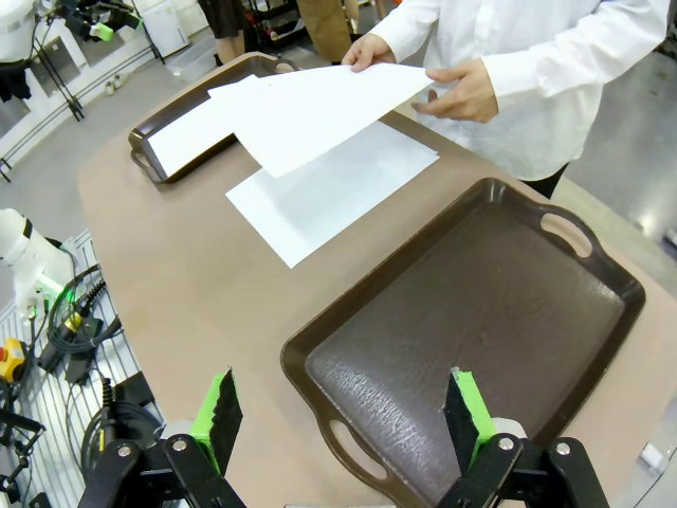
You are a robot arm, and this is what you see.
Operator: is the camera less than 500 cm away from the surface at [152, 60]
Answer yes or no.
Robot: yes
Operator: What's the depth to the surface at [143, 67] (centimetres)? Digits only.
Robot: 338.4
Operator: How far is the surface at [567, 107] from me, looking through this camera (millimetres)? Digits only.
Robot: 531
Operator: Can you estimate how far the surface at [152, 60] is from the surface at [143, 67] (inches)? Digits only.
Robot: 5.1
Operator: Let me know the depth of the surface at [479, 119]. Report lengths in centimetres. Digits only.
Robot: 48.1
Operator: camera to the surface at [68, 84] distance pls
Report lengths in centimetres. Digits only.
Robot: 295.1
